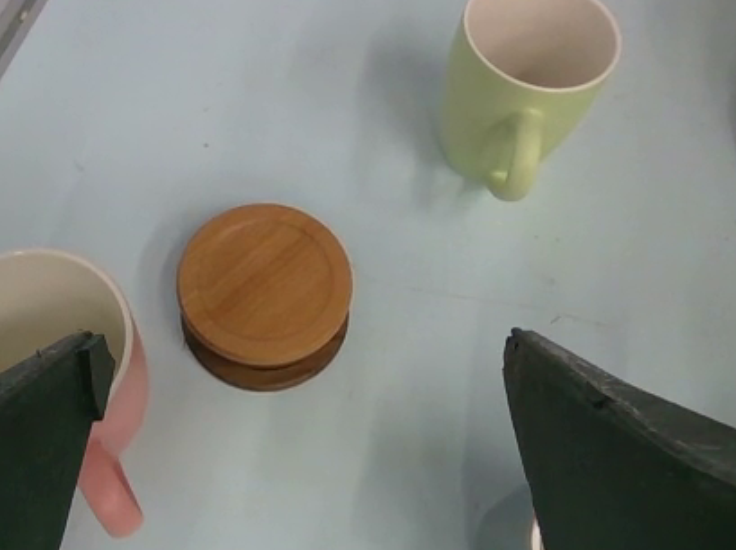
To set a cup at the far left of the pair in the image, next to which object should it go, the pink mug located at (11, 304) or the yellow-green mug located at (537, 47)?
the pink mug
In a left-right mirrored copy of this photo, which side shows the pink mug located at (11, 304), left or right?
right
